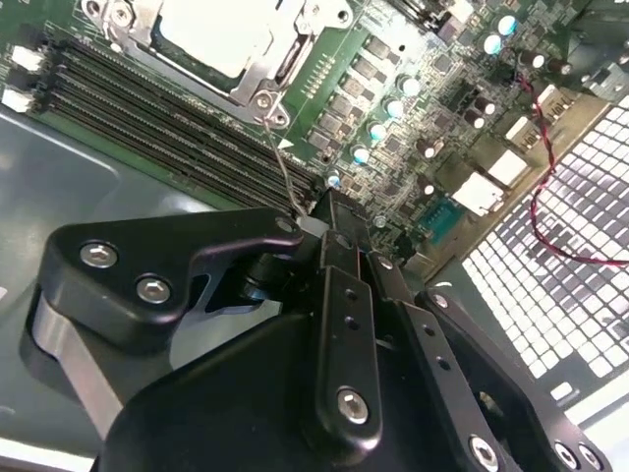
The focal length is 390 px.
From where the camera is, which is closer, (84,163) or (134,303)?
(134,303)

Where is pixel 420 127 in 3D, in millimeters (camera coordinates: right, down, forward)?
(58, -57, 209)

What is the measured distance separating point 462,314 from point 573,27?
16.4cm

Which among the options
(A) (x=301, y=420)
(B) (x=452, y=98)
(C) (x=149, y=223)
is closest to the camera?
(A) (x=301, y=420)

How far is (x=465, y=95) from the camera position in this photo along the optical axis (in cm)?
19.7

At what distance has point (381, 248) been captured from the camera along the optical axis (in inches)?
9.84

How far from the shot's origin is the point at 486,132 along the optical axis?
8.35 inches

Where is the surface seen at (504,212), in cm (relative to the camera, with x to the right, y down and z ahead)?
(9.9, -1.0, 19.9)

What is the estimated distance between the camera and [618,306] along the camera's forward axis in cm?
13.5

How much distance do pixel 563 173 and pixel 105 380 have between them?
0.644ft

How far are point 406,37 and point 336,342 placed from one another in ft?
0.536

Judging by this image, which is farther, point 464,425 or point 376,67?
point 376,67

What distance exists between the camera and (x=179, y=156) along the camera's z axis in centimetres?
20.6

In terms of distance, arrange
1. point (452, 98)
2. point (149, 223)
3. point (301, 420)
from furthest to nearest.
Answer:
point (452, 98)
point (149, 223)
point (301, 420)

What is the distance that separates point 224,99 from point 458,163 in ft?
0.418

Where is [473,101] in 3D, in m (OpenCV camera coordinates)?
(0.083, -0.068, 0.201)

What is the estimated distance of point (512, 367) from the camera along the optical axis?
10.3cm

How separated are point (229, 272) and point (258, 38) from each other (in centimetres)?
11.9

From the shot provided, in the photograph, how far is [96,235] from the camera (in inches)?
3.03

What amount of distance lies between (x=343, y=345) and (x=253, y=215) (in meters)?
0.050

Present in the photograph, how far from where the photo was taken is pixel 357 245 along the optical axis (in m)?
0.134

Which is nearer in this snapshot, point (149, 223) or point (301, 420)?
point (301, 420)

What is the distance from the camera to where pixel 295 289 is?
0.118 meters
